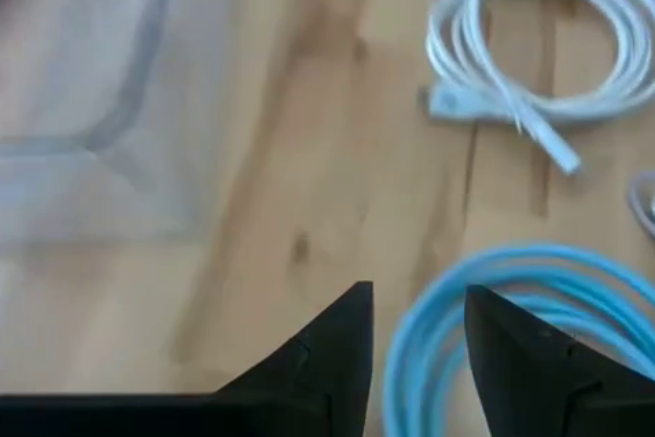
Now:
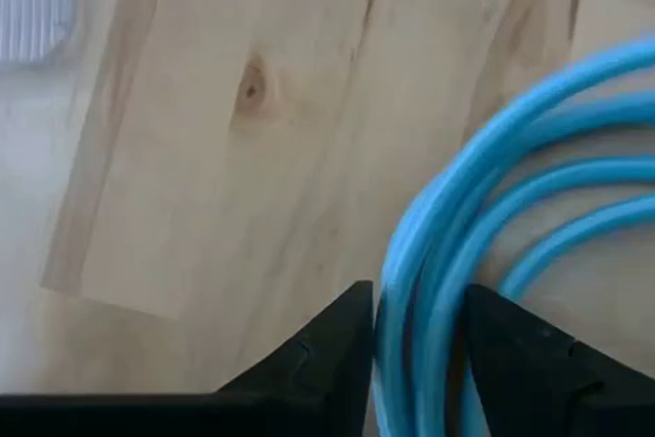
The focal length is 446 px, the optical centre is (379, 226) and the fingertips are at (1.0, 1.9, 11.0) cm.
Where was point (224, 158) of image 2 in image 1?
[283, 284]
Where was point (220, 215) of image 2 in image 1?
[280, 315]
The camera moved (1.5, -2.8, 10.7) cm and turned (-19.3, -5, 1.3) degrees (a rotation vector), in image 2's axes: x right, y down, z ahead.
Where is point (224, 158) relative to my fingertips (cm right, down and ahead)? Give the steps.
Same point in image 1: (283, 284)
Lens distortion: small
Corrected for the turn = (283, 284) rotated by (19.3, 5, -1.3) degrees = (322, 134)
Parallax in x = 322 - 224 = 98 px
Pixels from centre = 322 - 379 = -57 px
Depth = (focal length * move right - pixels from centre * move ahead) / parallax = (446 * 1.5 - (-57) * 10.7) / 98 = (669 - (-609.9)) / 98 = 1278.9 / 98 = 13.1 cm
Right of the camera = (x - centre x) * depth / focal length = (224 - 379) * 13.1 / 446 = -4.6 cm
Down from the camera = (y - centre y) * depth / focal length = (158 - 226) * 13.1 / 446 = -2.0 cm
From the fingertips = (right, down, depth) - fingertips = (-4.6, -2.0, 13.1) - (1.0, 1.9, 11.0) = (-5.6, -3.9, 2.1) cm
Between the fingers? no
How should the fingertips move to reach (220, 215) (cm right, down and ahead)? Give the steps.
Same point in image 1: (280, 315)
Lens distortion: small
Corrected for the turn = (280, 315) rotated by (19.3, 5, -1.3) degrees = (322, 165)
Parallax in x = 322 - 220 = 102 px
Pixels from centre = 322 - 379 = -57 px
Depth = (focal length * move right - pixels from centre * move ahead) / parallax = (446 * 1.5 - (-57) * 10.7) / 102 = (669 - (-609.9)) / 102 = 1278.9 / 102 = 12.5 cm
Right of the camera = (x - centre x) * depth / focal length = (220 - 379) * 12.5 / 446 = -4.5 cm
Down from the camera = (y - centre y) * depth / focal length = (215 - 226) * 12.5 / 446 = -0.3 cm
From the fingertips = (right, down, depth) - fingertips = (-4.5, -0.3, 12.5) - (1.0, 1.9, 11.0) = (-5.5, -2.2, 1.5) cm
Between the fingers? no
